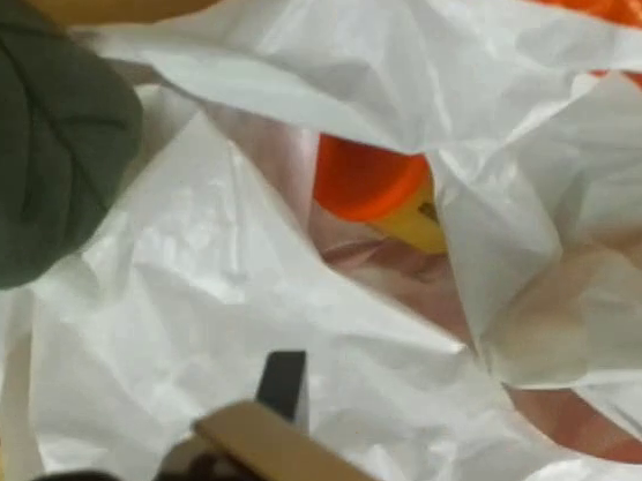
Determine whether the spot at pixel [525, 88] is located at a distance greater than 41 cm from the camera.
no
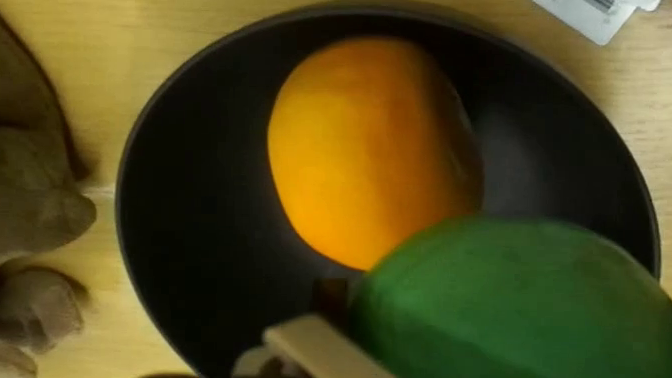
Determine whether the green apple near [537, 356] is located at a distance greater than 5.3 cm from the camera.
yes
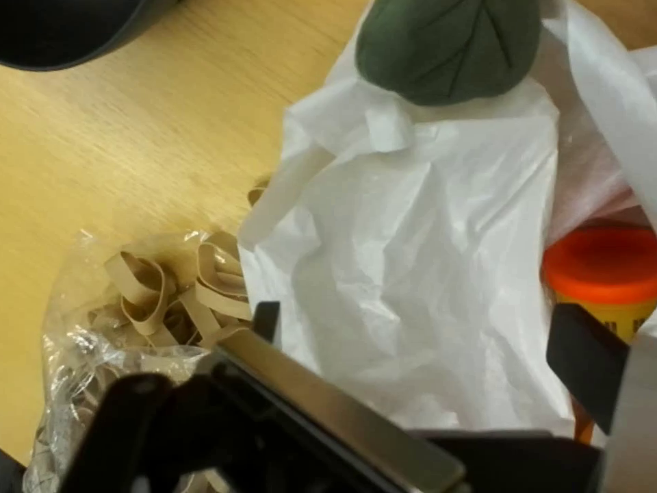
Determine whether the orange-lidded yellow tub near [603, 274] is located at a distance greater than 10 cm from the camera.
yes
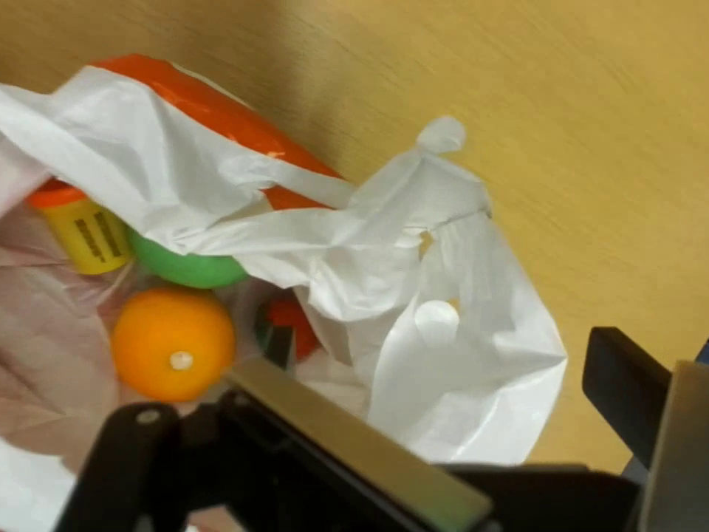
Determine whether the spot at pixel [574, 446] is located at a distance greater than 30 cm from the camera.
yes
